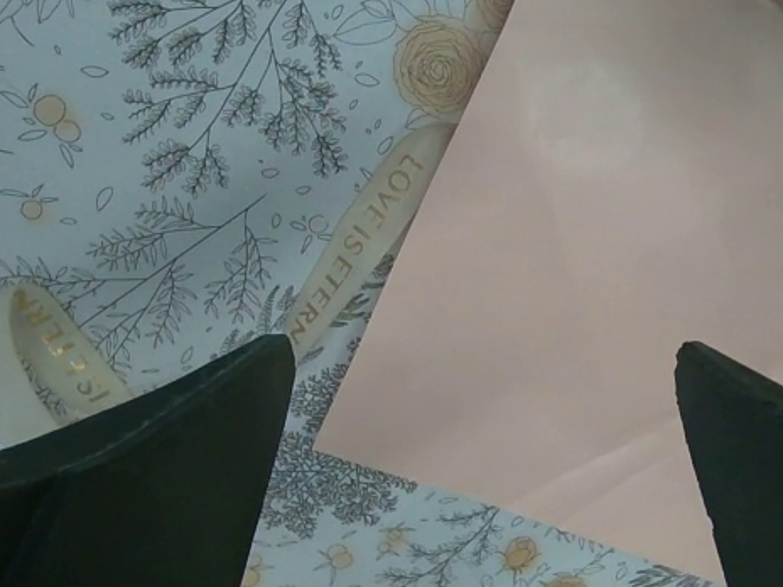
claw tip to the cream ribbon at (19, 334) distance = 227 millimeters
